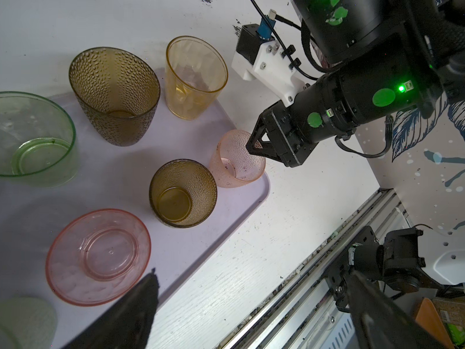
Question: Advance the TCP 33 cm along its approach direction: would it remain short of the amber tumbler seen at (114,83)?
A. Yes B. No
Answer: B

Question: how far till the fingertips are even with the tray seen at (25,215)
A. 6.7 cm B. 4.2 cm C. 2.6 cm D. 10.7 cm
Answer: D

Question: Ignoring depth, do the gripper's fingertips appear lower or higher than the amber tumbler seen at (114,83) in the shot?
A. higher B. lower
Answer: B

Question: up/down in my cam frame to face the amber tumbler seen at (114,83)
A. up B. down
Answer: A

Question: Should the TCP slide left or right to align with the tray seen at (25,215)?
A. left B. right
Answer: A

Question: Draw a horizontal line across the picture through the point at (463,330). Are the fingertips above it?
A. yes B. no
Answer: A

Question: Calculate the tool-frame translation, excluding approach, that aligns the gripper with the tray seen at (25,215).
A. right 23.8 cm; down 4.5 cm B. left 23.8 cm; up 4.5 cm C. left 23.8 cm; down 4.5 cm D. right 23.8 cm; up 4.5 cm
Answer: C

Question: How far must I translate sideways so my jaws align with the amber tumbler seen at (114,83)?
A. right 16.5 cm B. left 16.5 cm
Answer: B

